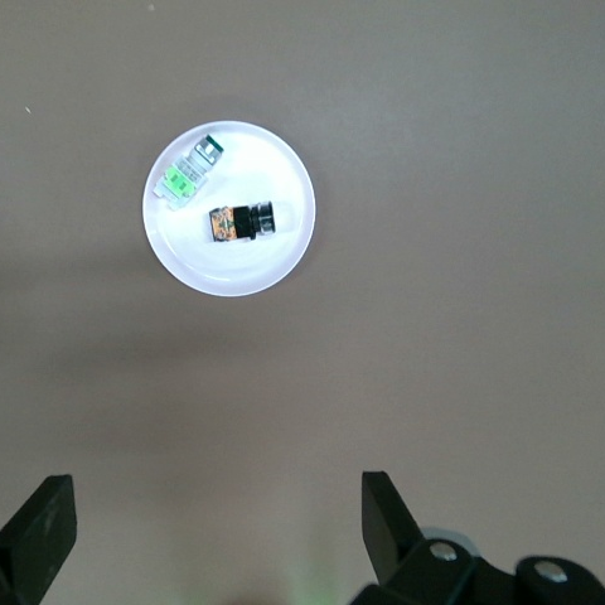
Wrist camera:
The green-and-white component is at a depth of 500 millimeters.
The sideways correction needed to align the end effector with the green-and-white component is 50 millimeters left.
